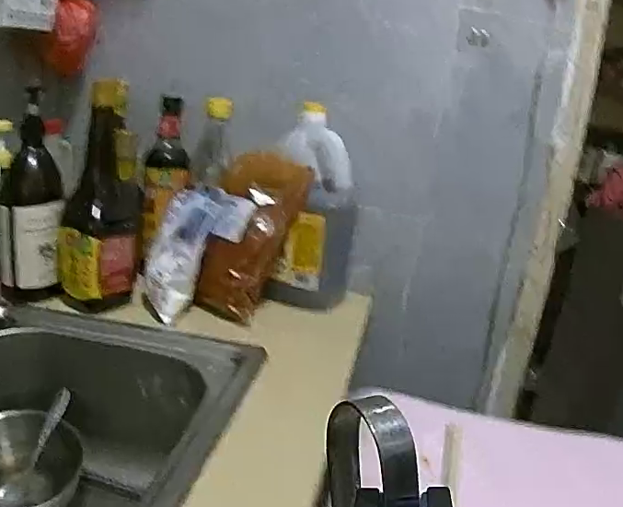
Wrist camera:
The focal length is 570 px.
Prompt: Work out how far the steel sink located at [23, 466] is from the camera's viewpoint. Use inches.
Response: 20.9 in

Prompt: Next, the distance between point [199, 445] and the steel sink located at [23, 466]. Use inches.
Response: 10.9 in

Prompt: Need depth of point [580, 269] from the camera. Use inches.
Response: 56.6 in

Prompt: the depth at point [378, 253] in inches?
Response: 30.1 in

